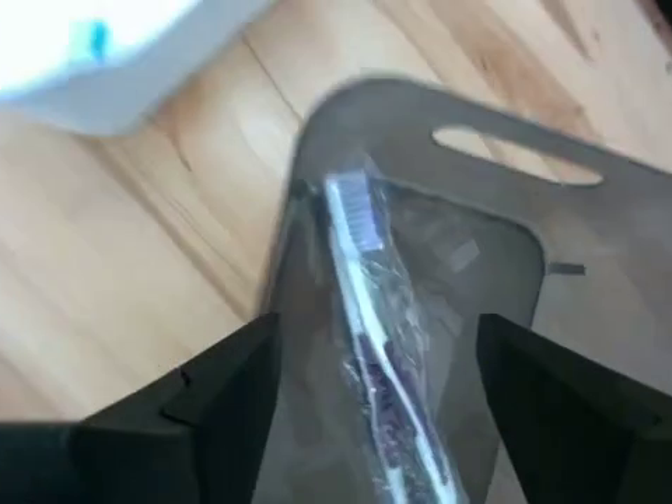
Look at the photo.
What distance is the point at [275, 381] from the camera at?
About 0.098 metres.

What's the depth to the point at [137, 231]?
The point at [137, 231] sits about 0.181 metres away.

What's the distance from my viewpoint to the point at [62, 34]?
Its depth is about 0.162 metres.

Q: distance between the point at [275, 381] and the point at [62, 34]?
They're about 0.150 metres apart.

